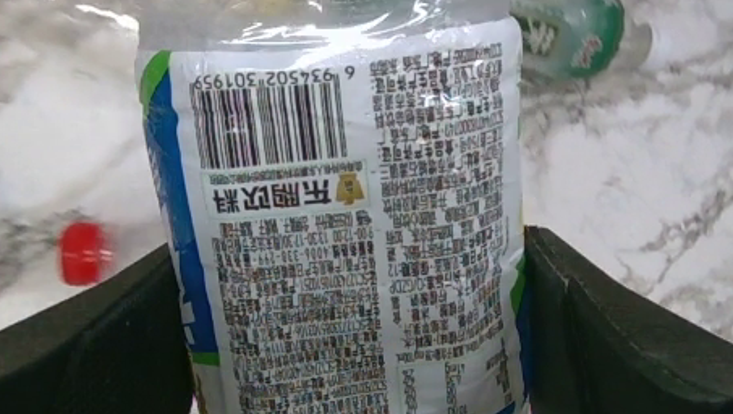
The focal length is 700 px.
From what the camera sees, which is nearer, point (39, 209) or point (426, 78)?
point (426, 78)

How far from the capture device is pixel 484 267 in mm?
110

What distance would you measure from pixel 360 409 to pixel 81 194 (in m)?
0.330

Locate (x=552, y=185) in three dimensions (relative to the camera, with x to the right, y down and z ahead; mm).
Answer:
(124, -15, 459)

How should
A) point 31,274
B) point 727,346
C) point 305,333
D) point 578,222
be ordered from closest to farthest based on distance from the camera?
point 727,346 < point 305,333 < point 31,274 < point 578,222

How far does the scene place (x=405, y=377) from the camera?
0.111 m

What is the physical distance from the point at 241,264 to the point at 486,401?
0.047 m

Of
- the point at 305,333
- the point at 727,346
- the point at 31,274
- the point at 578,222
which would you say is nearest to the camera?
the point at 727,346

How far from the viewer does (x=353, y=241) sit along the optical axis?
0.337ft

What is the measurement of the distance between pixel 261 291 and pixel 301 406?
0.065 ft

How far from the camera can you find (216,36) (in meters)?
0.095

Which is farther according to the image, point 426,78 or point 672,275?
point 672,275

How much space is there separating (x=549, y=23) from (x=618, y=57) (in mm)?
58

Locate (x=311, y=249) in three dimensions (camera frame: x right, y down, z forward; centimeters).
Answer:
(-0.8, 0.6, 10.2)

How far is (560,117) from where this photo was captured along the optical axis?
1.534 feet

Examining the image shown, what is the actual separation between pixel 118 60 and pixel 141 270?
0.327 meters

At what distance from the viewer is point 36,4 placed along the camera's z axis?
40.7 centimetres

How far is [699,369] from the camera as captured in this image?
0.244 feet

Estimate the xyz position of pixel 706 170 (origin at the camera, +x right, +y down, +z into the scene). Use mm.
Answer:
(242, -26, 486)

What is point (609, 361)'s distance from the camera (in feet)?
0.273

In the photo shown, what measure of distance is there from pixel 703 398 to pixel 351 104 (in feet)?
0.187

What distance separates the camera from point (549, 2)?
406 millimetres

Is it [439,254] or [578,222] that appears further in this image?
[578,222]
